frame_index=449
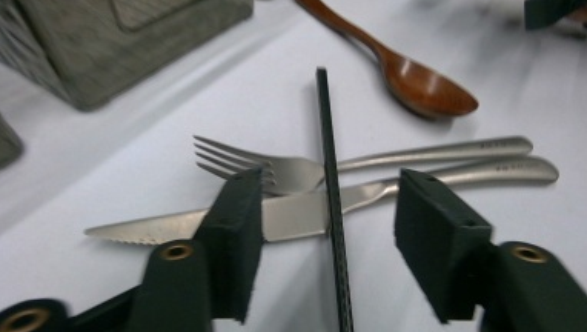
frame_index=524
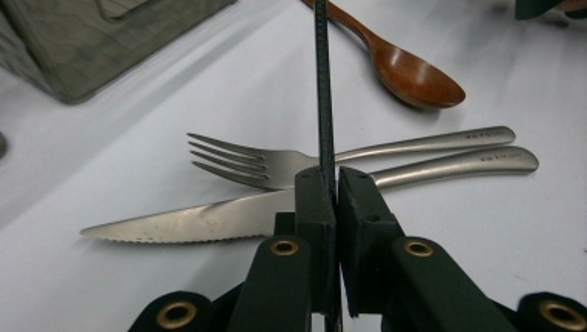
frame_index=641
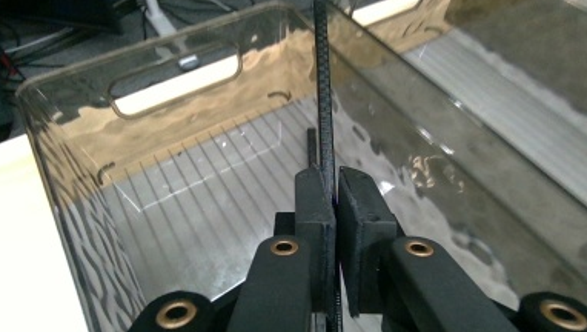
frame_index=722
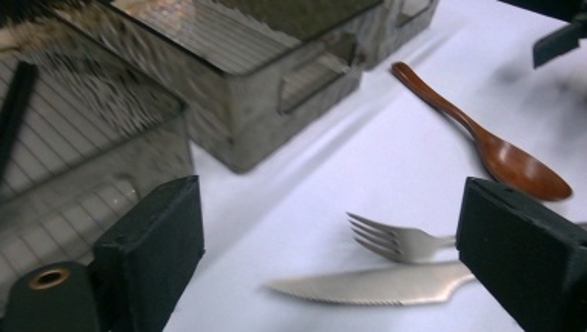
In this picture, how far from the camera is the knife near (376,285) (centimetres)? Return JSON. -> {"answer_cm": 17}
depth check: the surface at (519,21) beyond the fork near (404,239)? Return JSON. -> {"answer": true}
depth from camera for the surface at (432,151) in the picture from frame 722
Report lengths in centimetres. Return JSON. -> {"answer_cm": 25}
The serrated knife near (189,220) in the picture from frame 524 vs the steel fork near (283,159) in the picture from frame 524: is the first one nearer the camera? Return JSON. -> {"answer": true}
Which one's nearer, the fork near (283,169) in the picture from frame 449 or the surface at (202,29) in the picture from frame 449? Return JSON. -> {"answer": "fork near (283,169) in the picture from frame 449"}
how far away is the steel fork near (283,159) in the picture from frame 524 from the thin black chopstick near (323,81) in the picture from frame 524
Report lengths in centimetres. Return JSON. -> {"answer_cm": 5}
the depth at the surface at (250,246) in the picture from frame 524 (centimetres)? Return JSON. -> {"answer_cm": 14}
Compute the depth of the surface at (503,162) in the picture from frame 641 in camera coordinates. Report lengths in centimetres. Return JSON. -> {"answer_cm": 16}
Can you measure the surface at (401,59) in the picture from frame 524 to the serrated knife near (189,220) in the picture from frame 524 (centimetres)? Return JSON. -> {"answer_cm": 16}
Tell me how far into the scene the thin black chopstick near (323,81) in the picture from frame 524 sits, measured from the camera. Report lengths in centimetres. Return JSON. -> {"answer_cm": 12}
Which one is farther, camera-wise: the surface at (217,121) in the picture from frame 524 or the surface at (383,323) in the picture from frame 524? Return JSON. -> {"answer": "surface at (217,121) in the picture from frame 524"}
